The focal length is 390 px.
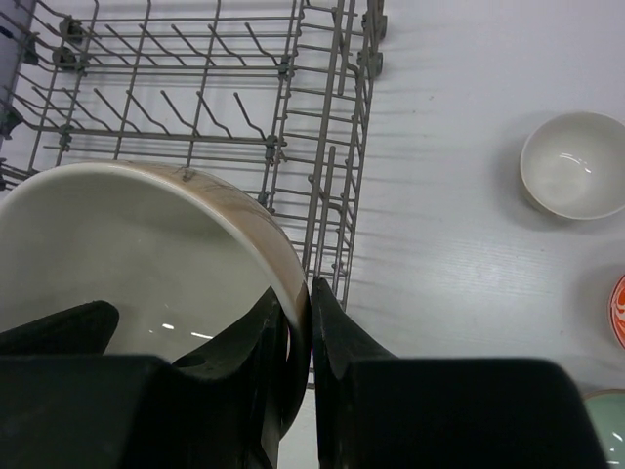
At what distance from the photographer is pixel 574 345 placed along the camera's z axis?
0.409 meters

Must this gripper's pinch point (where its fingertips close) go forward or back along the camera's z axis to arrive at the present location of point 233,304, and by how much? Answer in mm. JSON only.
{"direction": "forward", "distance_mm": 26}

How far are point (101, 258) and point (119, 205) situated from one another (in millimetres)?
29

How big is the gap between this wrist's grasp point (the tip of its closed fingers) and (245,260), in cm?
3.2

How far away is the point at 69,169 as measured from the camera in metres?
0.109

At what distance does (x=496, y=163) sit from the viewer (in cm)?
45.2

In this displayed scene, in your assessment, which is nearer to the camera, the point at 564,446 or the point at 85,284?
the point at 564,446

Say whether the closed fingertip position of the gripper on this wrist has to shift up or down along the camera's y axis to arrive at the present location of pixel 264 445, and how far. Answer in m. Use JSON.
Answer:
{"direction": "down", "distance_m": 0.024}

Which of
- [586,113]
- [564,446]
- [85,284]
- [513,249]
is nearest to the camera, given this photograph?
[564,446]

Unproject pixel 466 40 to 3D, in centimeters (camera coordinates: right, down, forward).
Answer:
(19.1, -24.8, 48.0)

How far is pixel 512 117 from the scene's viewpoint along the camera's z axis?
1.495ft

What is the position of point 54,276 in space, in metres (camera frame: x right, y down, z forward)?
(-0.102, 0.015, 0.149)

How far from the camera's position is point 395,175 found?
1.552 feet

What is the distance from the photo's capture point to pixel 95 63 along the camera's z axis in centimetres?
55.4

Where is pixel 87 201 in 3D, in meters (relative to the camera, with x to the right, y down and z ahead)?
(-0.081, -0.013, 0.136)

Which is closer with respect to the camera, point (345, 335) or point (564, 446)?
point (564, 446)

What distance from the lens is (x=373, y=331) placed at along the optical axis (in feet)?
1.483

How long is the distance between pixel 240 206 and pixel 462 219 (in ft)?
1.271

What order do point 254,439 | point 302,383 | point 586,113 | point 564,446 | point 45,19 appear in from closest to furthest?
point 564,446 → point 254,439 → point 302,383 → point 586,113 → point 45,19

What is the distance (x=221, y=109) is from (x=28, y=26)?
30.9 centimetres

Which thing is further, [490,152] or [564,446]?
[490,152]

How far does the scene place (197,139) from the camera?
0.503 meters

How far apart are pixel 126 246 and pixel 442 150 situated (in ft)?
1.308

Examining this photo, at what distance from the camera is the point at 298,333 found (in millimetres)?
112

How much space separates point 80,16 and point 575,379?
2.737 feet

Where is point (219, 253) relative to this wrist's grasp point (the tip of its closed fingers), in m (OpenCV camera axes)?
(-0.036, -0.012, 0.020)

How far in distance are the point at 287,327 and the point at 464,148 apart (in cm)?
41.5
